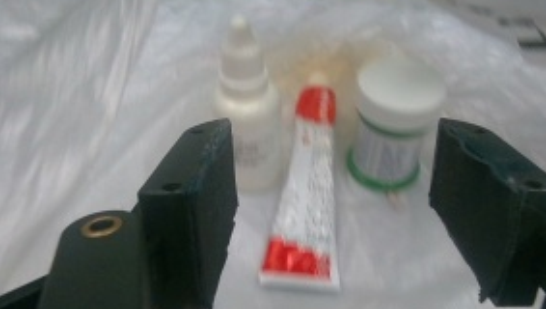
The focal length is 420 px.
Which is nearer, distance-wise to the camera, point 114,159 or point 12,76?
point 114,159

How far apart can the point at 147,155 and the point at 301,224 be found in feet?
0.293

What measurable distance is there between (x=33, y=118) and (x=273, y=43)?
0.494 feet

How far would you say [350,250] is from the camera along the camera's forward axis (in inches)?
7.27

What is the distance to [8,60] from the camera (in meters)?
0.275

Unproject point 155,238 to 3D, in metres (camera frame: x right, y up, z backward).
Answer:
(-0.021, -0.015, -0.078)

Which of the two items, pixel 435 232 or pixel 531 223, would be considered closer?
pixel 531 223

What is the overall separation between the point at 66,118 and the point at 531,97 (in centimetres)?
27.3

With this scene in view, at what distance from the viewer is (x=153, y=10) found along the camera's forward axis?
29.9 centimetres

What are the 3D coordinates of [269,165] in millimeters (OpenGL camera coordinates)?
(-1, -5, -206)

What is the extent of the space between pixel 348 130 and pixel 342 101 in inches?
0.96

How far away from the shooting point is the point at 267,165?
205 millimetres

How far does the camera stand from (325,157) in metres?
0.213

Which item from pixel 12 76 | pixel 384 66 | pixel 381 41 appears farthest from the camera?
pixel 381 41

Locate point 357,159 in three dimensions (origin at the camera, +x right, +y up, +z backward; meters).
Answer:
(0.043, -0.003, -0.209)

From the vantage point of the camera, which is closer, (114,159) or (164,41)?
(114,159)

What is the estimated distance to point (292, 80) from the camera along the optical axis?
26.7cm

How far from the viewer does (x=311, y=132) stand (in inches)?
8.84

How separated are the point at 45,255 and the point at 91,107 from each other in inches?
3.58

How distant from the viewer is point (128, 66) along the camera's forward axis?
0.266m

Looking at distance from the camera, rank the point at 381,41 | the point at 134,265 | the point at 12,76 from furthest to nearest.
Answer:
the point at 381,41, the point at 12,76, the point at 134,265

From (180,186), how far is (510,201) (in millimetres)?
63

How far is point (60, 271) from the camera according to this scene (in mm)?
66
